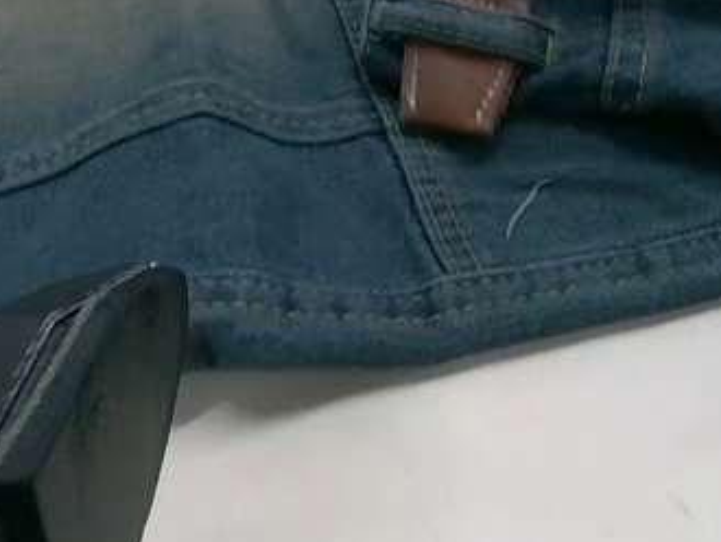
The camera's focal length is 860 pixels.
the surface at (542,481) depth estimate (cm): 18
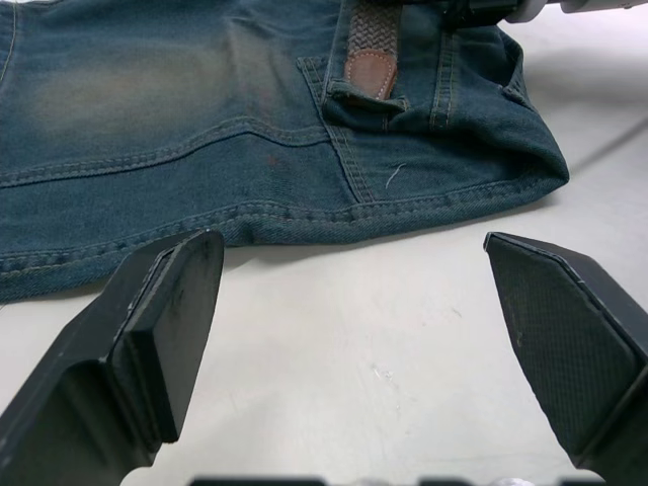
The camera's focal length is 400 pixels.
the surface at (562,359) depth estimate (cm): 7
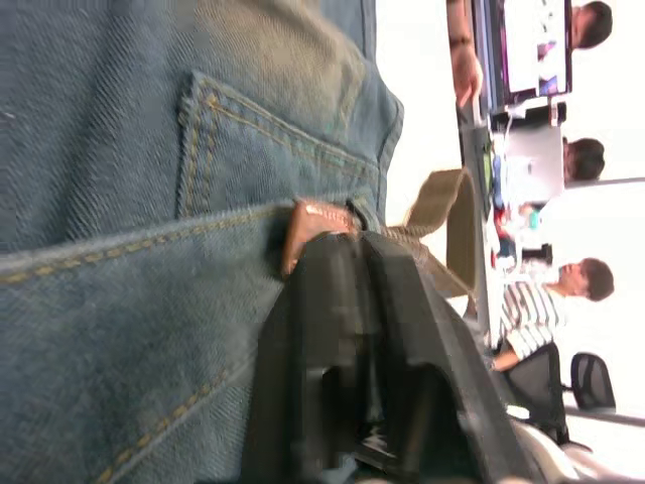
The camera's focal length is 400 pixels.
the surface at (238,377) depth estimate (cm): 11
